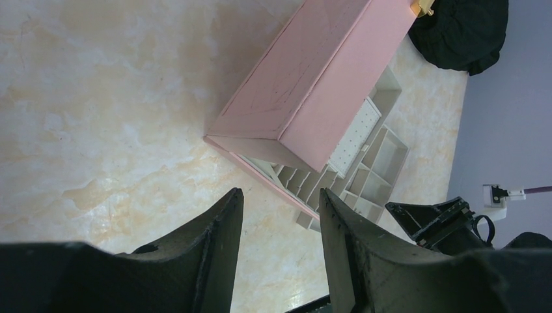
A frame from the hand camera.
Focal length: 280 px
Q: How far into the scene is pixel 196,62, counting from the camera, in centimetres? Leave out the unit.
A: 32.5
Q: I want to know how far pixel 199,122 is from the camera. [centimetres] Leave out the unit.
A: 34.0
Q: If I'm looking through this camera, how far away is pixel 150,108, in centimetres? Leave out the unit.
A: 30.7
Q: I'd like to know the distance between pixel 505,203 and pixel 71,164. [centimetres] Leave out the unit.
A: 57.1
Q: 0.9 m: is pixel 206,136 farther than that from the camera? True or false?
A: false
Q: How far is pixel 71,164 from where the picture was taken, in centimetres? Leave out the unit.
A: 27.7
